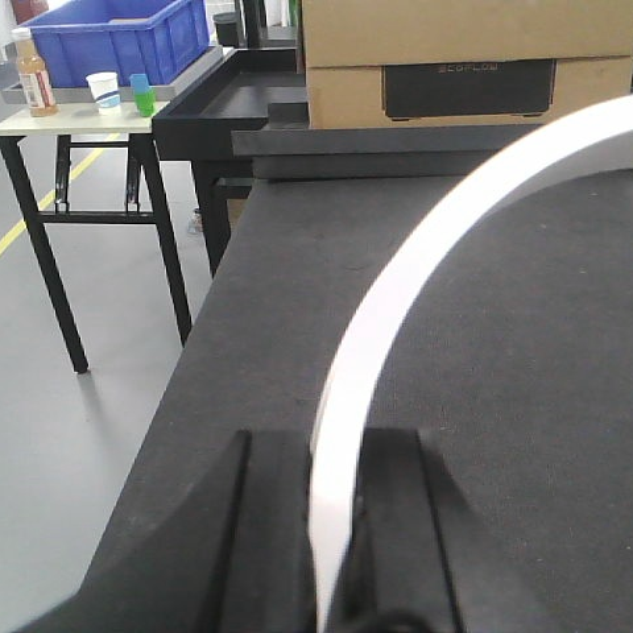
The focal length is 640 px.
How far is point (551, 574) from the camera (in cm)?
42.3
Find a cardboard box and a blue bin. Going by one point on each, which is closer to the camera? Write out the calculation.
Cardboard box: at (466, 58), depth ≈ 92.1 cm
Blue bin: at (125, 34), depth ≈ 150.3 cm
Comparison: 92.1 < 150.3
Closer to the camera: cardboard box
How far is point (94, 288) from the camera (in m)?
2.258
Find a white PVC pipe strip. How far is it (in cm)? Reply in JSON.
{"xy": [442, 223], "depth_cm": 10.9}
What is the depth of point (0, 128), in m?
1.473
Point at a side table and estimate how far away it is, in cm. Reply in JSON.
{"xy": [44, 120], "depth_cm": 149.9}
